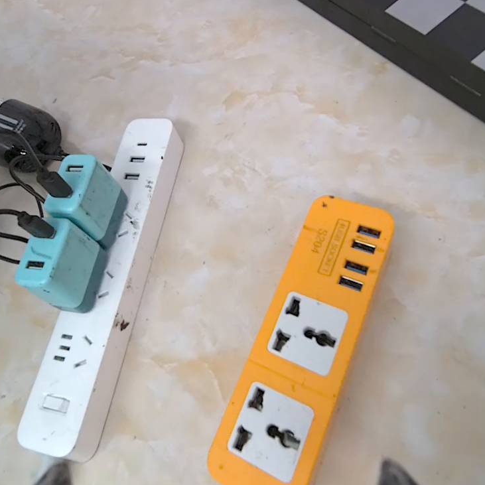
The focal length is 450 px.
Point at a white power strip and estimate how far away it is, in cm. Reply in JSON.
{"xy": [71, 395], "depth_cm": 25.9}
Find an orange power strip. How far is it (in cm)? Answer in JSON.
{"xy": [270, 438], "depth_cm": 21.7}
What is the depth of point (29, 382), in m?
0.298
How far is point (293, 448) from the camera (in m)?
0.213
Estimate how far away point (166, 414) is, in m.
0.266
